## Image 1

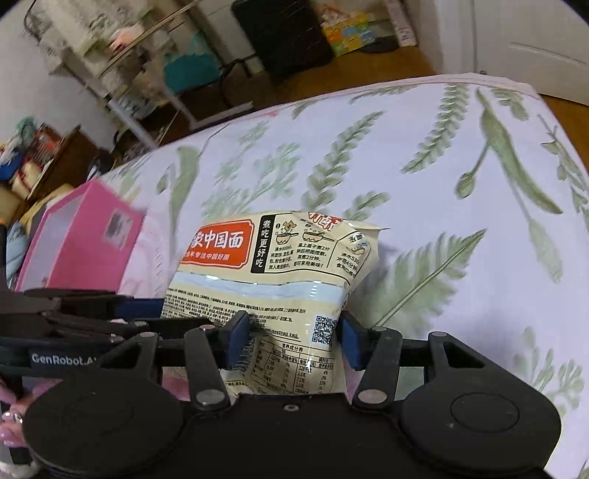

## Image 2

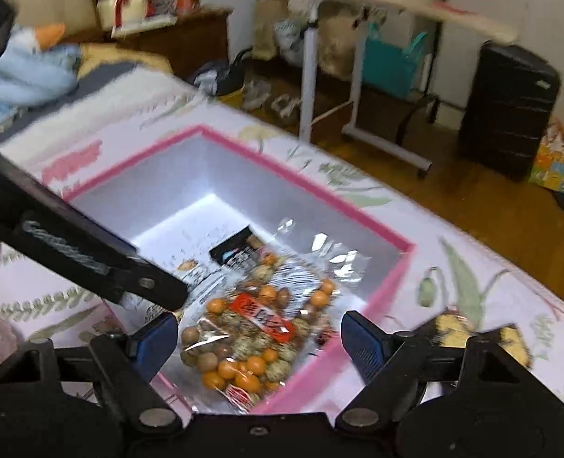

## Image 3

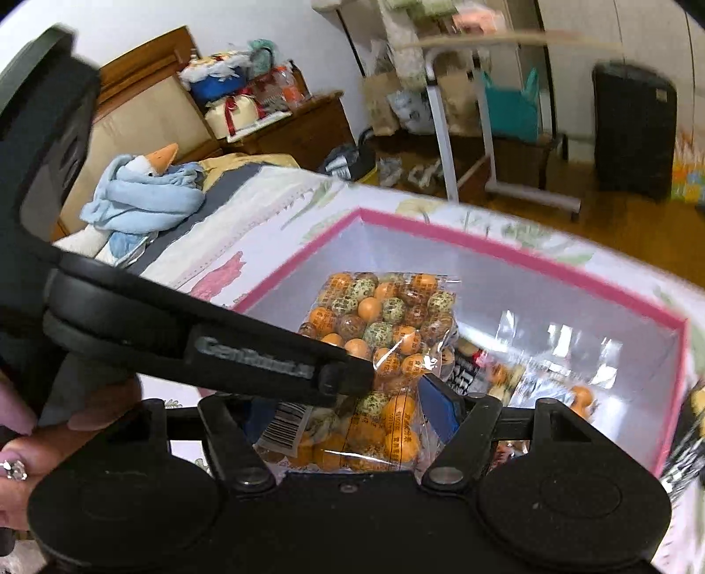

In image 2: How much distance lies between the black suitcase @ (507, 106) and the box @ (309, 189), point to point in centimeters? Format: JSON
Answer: {"estimate_cm": 126.1}
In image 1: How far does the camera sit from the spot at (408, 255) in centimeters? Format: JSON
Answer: {"estimate_cm": 20.6}
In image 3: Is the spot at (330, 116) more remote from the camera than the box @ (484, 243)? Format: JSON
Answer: {"estimate": true}
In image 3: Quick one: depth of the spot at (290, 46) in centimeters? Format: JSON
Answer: {"estimate_cm": 117.8}
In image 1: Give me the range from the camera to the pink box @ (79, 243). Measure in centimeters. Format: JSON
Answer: {"estimate_cm": 27.1}
